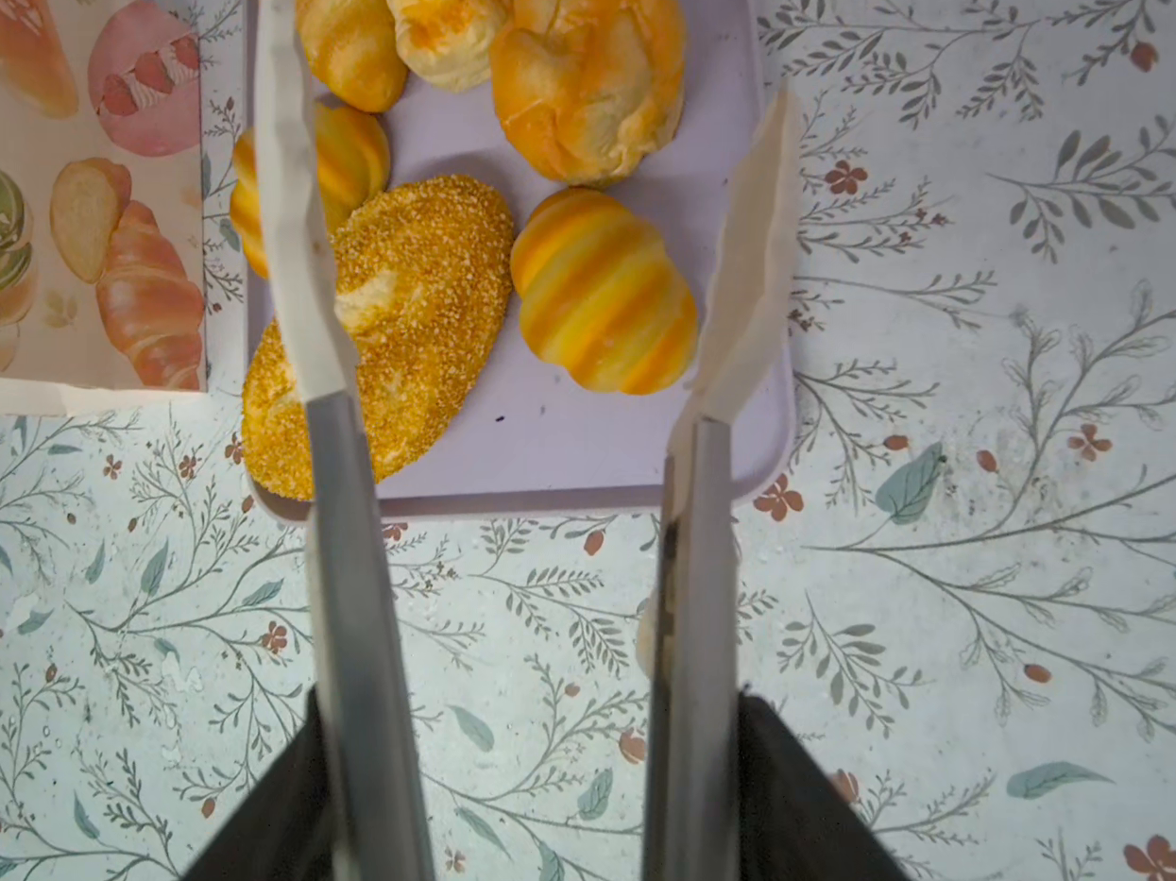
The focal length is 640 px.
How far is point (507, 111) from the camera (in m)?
0.273
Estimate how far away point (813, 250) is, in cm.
26.6
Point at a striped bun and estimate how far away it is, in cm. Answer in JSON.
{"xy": [604, 290], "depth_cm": 24.2}
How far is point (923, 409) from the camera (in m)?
0.247
